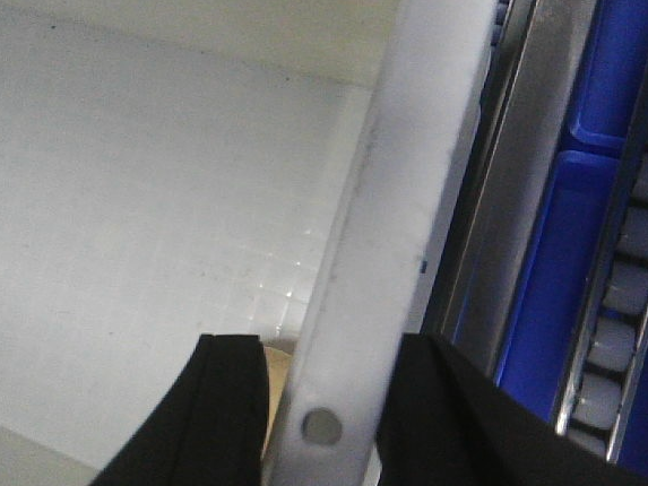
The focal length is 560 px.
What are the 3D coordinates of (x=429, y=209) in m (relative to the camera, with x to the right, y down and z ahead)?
(0.019, -0.006, 0.099)

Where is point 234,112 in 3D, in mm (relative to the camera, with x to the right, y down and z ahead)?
(-55, -81, 343)

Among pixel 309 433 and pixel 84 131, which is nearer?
pixel 309 433

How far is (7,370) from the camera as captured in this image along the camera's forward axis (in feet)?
1.182

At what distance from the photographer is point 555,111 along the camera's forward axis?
0.355 m

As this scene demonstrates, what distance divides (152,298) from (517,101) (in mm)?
260

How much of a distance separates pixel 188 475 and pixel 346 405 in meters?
0.027

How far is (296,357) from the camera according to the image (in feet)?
0.314

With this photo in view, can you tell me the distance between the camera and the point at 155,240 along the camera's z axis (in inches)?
13.71

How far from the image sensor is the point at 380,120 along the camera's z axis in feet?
0.332

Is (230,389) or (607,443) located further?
(607,443)

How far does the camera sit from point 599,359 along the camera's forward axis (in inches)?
13.52

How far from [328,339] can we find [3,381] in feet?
1.126

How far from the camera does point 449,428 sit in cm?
9.3

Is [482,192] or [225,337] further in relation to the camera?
[482,192]

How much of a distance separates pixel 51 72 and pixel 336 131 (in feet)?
0.671

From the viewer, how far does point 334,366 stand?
93mm

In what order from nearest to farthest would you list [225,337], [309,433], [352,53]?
[309,433] → [225,337] → [352,53]

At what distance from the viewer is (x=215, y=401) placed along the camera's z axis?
0.094m

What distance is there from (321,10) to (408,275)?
7.03 inches

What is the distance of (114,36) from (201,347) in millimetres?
322

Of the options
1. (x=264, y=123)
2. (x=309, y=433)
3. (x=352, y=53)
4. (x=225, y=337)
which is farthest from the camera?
(x=264, y=123)

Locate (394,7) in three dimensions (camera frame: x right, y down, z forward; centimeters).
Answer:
(2.6, -8.9, 20.9)
